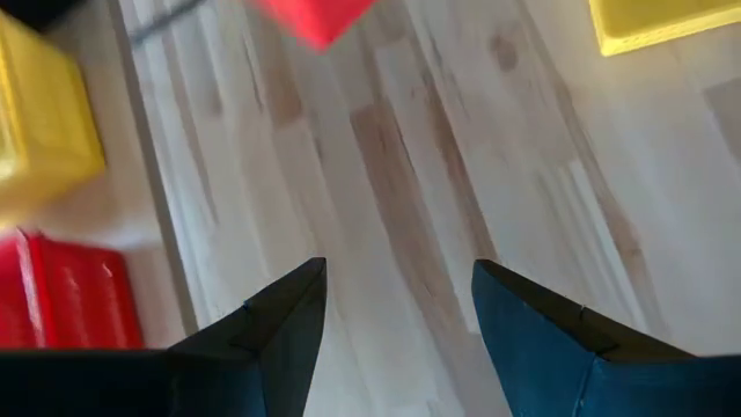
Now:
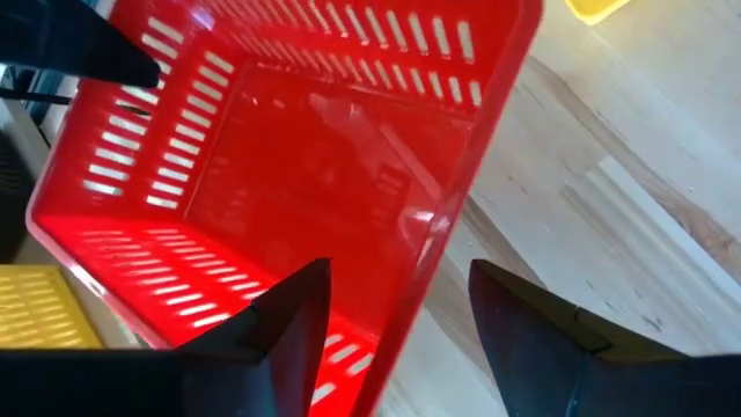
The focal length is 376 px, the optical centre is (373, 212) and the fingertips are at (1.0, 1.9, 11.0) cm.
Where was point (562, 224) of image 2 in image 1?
[524, 201]
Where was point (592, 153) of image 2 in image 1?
[567, 153]
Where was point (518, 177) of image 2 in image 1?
[505, 152]
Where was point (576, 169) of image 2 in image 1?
[550, 162]
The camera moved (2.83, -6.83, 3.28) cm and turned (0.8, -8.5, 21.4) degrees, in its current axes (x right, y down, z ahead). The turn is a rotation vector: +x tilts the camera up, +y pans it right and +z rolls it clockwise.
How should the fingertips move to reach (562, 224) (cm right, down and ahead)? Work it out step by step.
Match in image 1: (524, 201)
Lens distortion: small
With the camera's turn undone = (524, 201) rotated by (-0.8, 8.5, -21.4) degrees = (577, 137)
Parallax in y = 137 - 224 = -87 px
Pixels from centre = 137 - 212 = -75 px
Depth = (focal length · move down - pixels from centre · move ahead) / parallax = (376 · (-6.83) - (-75) · 3.28) / (-87) = (-2568.08 - (-246)) / (-87) = -2322.08 / (-87) = 26.7 cm
Right of the camera = (x - centre x) · depth / focal length = (562 - 373) · 26.7 / 376 = 13.4 cm
Down from the camera = (y - centre y) · depth / focal length = (224 - 212) · 26.7 / 376 = 0.9 cm
From the fingertips = (right, down, depth) - fingertips = (13.4, 0.9, 26.7) - (1.0, 1.9, 11.0) = (12.4, -1.0, 15.7) cm
Between the fingers? no
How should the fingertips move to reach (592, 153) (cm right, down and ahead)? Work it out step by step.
Match in image 1: (567, 153)
Lens distortion: small
With the camera's turn undone = (567, 153) rotated by (-0.8, 8.5, -21.4) degrees = (603, 70)
Parallax in y = 70 - 153 = -83 px
Pixels from centre = 70 - 212 = -142 px
Depth = (focal length · move down - pixels from centre · move ahead) / parallax = (376 · (-6.83) - (-142) · 3.28) / (-83) = (-2568.08 - (-465.76)) / (-83) = -2102.32 / (-83) = 25.3 cm
Right of the camera ≈ 14.9 cm
Down from the camera ≈ -4.0 cm
From the fingertips = (right, down, depth) - fingertips = (14.9, -4.0, 25.3) - (1.0, 1.9, 11.0) = (13.9, -5.9, 14.3) cm
Between the fingers? no
